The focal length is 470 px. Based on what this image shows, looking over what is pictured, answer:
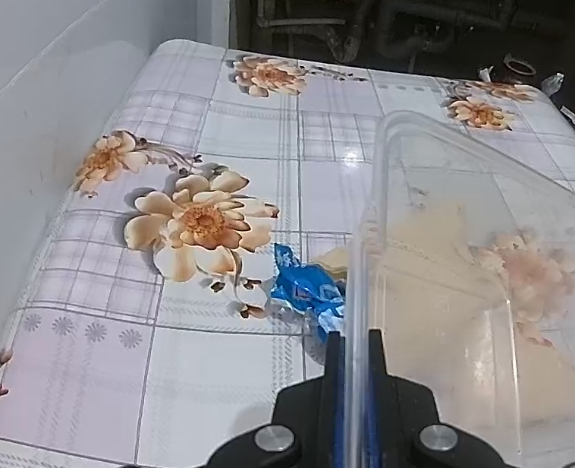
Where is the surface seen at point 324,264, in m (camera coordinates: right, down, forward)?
(0.026, 0.021, 0.333)

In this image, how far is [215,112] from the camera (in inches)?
19.21

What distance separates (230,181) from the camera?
41.4cm

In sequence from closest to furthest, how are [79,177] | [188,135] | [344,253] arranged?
[344,253], [79,177], [188,135]

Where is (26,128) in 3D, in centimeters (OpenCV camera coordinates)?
(-21.1, -8.2, 32.5)

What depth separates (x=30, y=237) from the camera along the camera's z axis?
0.342 metres

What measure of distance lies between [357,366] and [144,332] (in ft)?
0.746

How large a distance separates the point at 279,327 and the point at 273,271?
0.161 feet

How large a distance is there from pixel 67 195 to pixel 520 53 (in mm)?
1400

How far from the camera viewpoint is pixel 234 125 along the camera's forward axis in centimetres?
47.7

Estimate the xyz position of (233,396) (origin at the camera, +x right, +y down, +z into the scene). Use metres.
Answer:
(-0.034, 0.097, 0.270)

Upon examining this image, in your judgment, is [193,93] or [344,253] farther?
[193,93]

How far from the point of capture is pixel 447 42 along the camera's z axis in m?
1.275

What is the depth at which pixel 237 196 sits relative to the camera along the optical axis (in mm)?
400

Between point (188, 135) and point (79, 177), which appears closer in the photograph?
point (79, 177)

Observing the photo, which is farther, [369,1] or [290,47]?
[290,47]

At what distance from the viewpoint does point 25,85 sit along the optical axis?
31.2cm

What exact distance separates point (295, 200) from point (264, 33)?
1.212m

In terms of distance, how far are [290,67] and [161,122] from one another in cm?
22.3

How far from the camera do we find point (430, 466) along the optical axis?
0.071m

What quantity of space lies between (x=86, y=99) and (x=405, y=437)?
0.453 m

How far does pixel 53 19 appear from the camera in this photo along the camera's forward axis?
33.4cm

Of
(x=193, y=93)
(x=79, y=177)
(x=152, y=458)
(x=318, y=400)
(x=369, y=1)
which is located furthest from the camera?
(x=369, y=1)
